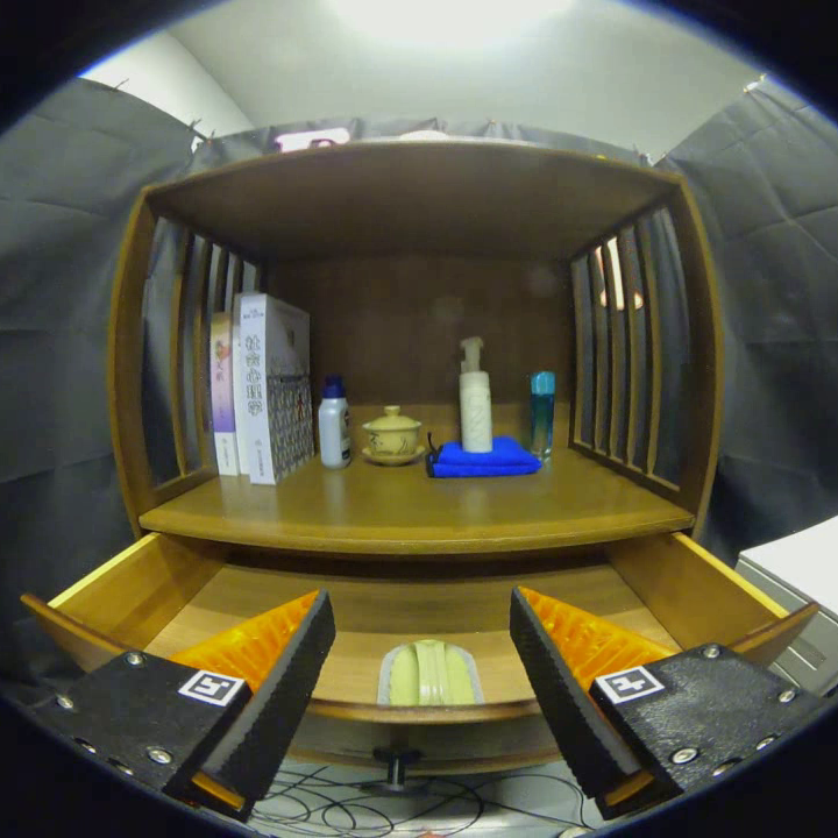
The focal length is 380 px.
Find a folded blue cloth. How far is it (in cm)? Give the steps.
Location: (485, 460)
Endpoints: (427, 461), (530, 454)
Size in the image = sqrt((530 - 427)^2 + (461 - 454)^2) = 103 px
True size: about 13.1 cm
Distance from the camera = focal length * true size / size in the image = 380 * 13.1 / 103 = 48.3 cm
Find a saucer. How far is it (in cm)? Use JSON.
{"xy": [393, 460], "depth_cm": 49.5}
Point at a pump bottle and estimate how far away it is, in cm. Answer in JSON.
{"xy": [476, 402], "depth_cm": 51.9}
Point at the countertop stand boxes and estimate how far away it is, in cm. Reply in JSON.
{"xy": [269, 391], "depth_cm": 40.3}
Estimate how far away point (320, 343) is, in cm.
58.9
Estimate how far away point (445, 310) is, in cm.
58.1
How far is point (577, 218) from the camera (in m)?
0.371
